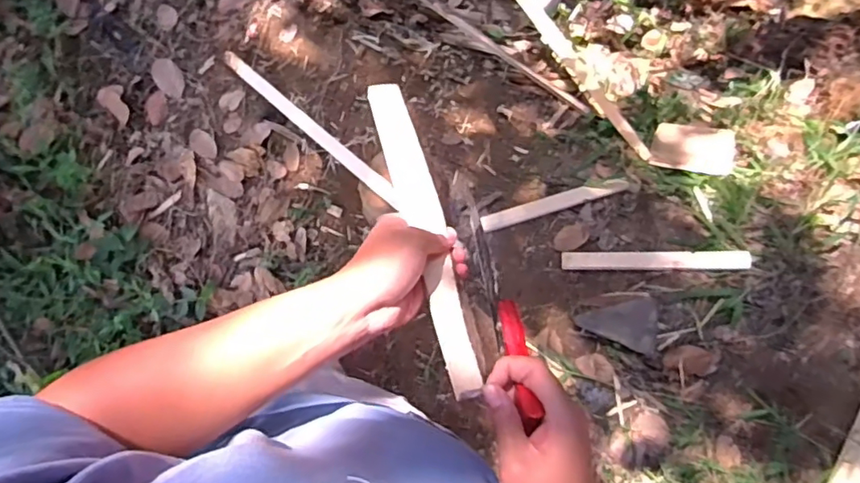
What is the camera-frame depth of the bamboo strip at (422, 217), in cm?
57.5
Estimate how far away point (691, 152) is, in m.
1.429
